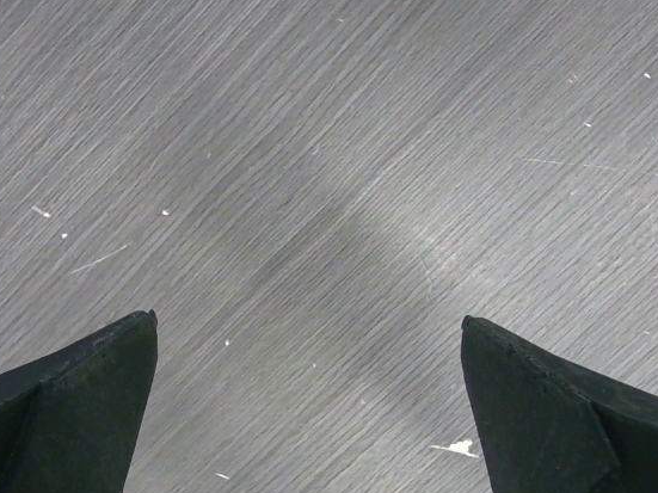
Q1. How far is it from the surface at column 203, row 364 over to the surface at column 222, row 295, in cm?
A1. 3.7

Q2. In this picture, how far from the camera is the surface at column 338, row 38, in cm?
A2. 25.4

Q3. Roughly how far is the surface at column 613, row 25 from the surface at column 498, row 207 in the actual scene, in cm?
A3. 9.9

Q4. What is the distance between the camera and the surface at column 266, row 210, in cm?
A4. 25.6

Q5. In the actual world, the surface at column 37, row 1 is how far from the surface at column 266, row 210, in cm?
A5. 16.1

Q6. Say the depth of the surface at column 203, row 364. I need it in cm.
A6. 25.9

Q7. Compute the depth of the surface at column 222, row 295 in camera coordinates. I need it in cm.
A7. 25.8

Q8. Tell me the distance from the viewpoint to the surface at column 37, row 1. I need it in cm.
A8. 26.4

